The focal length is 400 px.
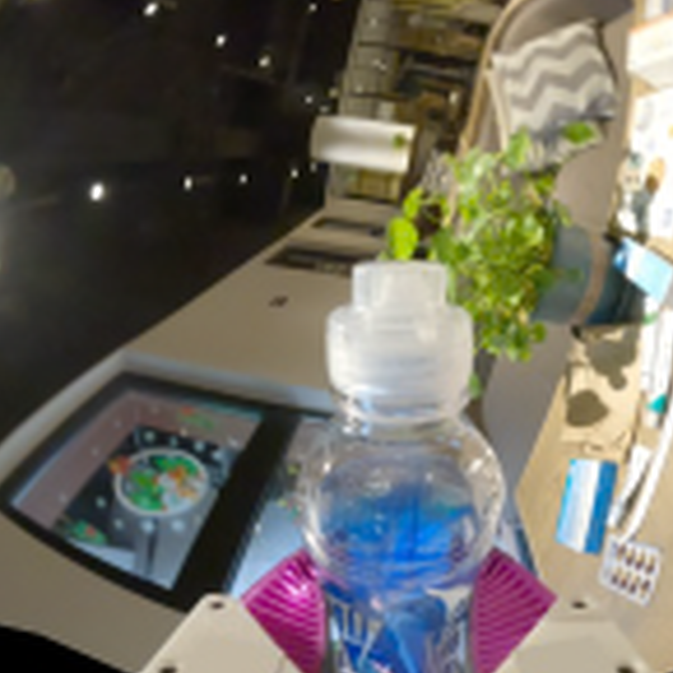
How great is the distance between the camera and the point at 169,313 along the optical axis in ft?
8.59

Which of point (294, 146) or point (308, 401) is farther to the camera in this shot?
point (294, 146)

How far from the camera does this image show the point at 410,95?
5.32m

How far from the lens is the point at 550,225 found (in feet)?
1.28

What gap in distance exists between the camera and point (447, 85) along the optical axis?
16.769 ft

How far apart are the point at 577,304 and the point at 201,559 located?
3.959 feet

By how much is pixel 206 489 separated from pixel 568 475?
1.29m

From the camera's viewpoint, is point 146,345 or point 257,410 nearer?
point 257,410

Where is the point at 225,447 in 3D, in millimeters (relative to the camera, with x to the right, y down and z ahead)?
(-479, 450, 1615)

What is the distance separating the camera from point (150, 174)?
2.70 meters

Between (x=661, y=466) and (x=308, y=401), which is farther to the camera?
(x=308, y=401)

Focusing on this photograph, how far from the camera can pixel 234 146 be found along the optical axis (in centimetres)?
383.9

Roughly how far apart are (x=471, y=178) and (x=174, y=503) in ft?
4.49

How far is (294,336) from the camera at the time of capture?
2.48 metres

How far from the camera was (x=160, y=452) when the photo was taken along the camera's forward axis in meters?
1.52

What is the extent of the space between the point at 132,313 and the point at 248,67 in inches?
115.10

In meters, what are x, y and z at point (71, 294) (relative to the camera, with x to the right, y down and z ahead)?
(-1.659, -0.307, 2.094)

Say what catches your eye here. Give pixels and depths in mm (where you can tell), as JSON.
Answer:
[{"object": "clear plastic water bottle", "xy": [396, 517]}, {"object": "table", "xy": [536, 503], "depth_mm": 527}, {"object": "leafy green plant", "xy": [498, 229], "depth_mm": 398}, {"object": "dark tray", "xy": [146, 480], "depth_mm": 1361}]
